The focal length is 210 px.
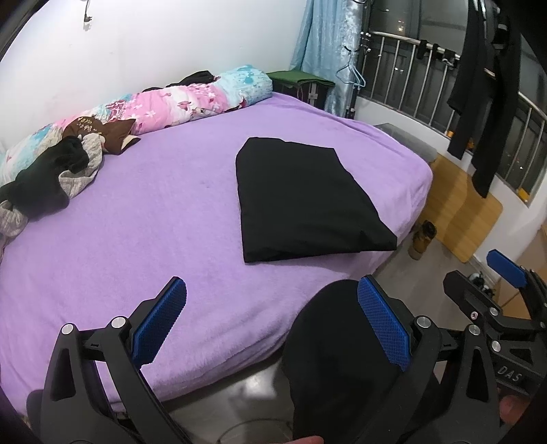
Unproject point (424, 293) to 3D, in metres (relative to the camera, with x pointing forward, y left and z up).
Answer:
(0.823, -0.802, -0.369)

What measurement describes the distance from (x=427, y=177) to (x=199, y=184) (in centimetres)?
86.0

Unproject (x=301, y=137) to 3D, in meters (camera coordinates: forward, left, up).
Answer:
(0.811, -0.132, 0.349)

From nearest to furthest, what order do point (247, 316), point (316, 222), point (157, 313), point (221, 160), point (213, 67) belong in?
point (157, 313), point (247, 316), point (316, 222), point (221, 160), point (213, 67)

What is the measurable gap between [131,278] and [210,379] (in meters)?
0.254

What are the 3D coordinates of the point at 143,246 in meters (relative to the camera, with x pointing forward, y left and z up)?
(0.399, 0.276, -0.053)

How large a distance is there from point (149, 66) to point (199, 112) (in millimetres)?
607

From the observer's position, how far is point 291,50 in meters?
1.378

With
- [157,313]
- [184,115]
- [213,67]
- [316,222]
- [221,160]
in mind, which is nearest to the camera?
[157,313]

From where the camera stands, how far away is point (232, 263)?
0.393 meters

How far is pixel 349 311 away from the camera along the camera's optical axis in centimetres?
21.8

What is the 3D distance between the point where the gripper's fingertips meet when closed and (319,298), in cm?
15.6

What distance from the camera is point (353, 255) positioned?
0.454 m

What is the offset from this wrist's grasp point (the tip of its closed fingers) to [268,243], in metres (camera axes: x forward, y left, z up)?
(0.248, 0.002, -0.003)

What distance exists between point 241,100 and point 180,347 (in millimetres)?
1244

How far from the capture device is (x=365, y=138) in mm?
805

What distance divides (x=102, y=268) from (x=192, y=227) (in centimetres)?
23.6

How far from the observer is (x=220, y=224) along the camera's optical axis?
0.462 m

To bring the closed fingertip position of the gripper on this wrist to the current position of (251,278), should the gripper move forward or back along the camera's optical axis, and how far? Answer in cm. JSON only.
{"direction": "forward", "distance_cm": 24.6}

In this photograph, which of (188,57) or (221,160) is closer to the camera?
(221,160)

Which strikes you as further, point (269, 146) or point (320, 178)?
point (269, 146)

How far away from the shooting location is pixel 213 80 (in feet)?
3.663

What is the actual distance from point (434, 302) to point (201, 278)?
43.94 inches

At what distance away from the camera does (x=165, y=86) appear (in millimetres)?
1097

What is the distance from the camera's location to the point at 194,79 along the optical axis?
108.8 centimetres

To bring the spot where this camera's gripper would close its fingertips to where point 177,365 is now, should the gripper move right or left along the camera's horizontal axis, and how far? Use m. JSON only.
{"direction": "left", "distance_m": 0.150}

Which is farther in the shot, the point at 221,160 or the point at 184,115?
the point at 184,115
